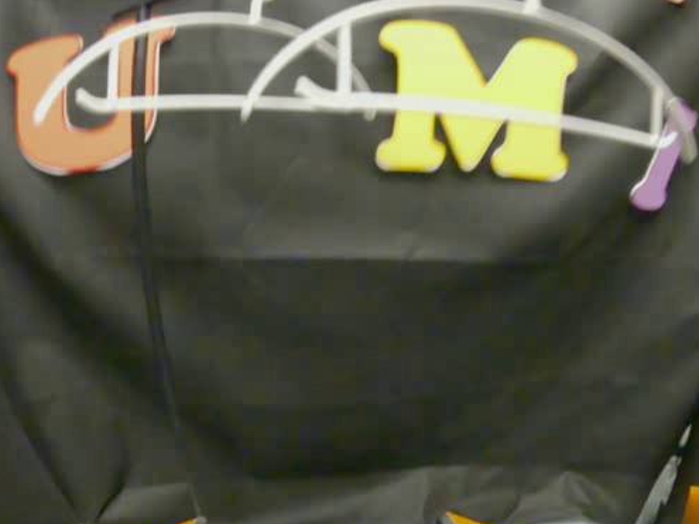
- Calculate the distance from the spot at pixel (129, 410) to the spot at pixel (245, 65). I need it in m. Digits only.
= 0.712
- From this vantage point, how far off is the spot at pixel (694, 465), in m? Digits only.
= 0.699
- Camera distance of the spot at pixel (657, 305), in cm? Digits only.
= 71.9
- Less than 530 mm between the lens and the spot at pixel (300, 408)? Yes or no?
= no
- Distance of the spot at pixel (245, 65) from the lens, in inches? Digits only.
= 22.9
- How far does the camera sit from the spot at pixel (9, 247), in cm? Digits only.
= 60.1
